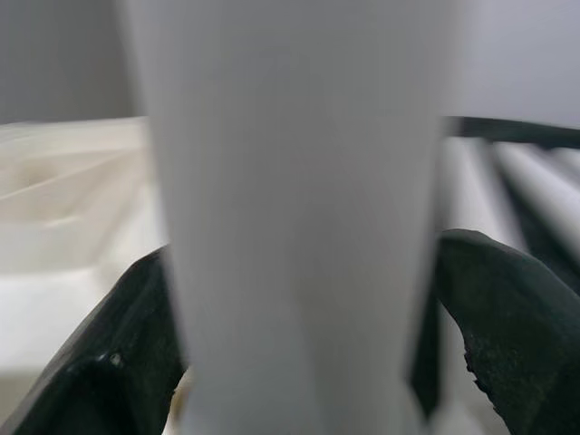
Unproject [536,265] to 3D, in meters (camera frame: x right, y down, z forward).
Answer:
(0.045, 0.010, 0.067)

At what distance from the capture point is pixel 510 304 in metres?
0.07

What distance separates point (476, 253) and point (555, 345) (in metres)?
0.02

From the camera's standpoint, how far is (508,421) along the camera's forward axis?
66mm

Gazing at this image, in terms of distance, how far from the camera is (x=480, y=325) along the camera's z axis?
2.81 inches

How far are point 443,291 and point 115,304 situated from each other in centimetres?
6.7

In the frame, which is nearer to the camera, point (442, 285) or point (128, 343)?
point (128, 343)

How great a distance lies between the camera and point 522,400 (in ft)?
0.21

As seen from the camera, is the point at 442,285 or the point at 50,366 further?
the point at 442,285

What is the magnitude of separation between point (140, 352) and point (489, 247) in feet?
0.22

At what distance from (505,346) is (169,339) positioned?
0.199 feet

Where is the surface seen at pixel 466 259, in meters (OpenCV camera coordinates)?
(0.036, 0.010, 0.075)

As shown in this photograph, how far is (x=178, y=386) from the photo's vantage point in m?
0.08

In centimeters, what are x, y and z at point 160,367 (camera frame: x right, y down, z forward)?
(-2.3, 2.7, 6.5)

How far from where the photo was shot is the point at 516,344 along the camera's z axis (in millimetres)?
64

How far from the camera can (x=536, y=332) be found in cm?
6.0

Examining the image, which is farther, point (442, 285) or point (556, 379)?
point (442, 285)

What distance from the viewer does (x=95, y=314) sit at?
2.52 inches

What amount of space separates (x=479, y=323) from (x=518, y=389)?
0.040 feet

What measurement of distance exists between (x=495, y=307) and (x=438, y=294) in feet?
0.05

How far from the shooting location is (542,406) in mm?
59
